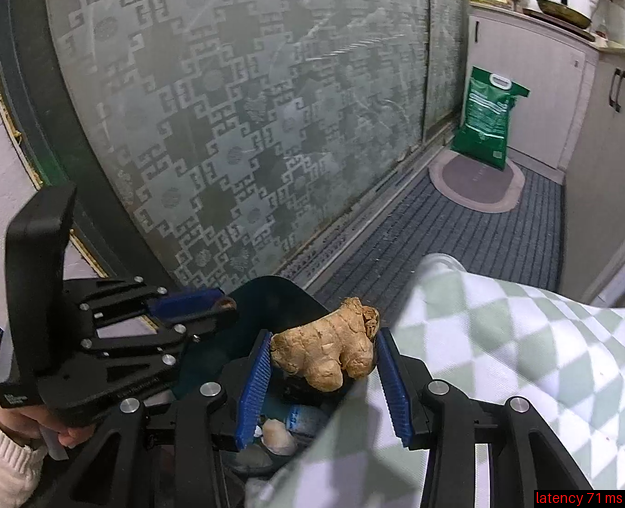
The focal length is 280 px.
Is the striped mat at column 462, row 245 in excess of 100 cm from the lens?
no
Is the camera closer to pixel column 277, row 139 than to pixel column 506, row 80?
yes
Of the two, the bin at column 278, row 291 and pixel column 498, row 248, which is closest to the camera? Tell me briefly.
Should be the bin at column 278, row 291.
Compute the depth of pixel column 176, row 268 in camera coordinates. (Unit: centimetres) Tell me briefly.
It's roughly 38.5 cm from the lens.
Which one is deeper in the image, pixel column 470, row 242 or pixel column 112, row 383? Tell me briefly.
pixel column 470, row 242
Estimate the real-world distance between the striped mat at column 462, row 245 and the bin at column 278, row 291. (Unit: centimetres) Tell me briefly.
Just about 61.0 cm.
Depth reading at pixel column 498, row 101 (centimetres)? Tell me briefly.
86.9 cm from the camera.
